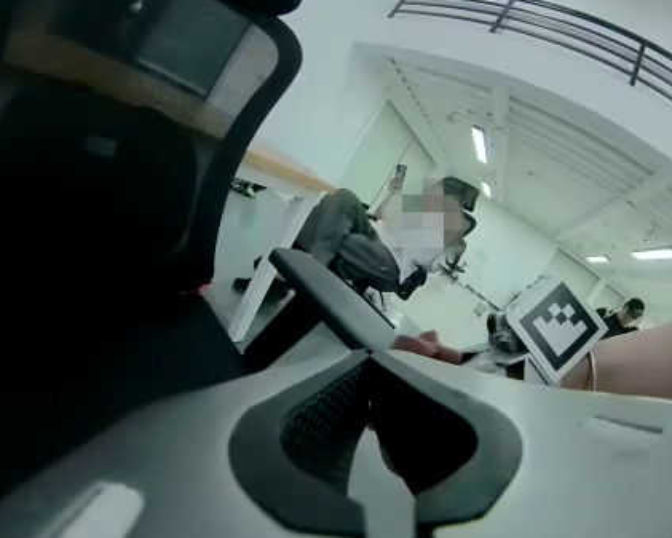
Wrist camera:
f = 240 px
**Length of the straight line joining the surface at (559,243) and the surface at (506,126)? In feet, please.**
11.6 feet

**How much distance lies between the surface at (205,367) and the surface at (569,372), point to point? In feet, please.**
1.5 feet

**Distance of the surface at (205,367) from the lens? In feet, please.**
1.2 feet

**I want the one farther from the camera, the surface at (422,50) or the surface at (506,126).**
The surface at (506,126)

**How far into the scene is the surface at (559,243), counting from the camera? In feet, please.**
13.3 feet

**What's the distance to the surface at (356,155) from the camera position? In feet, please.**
11.9 feet

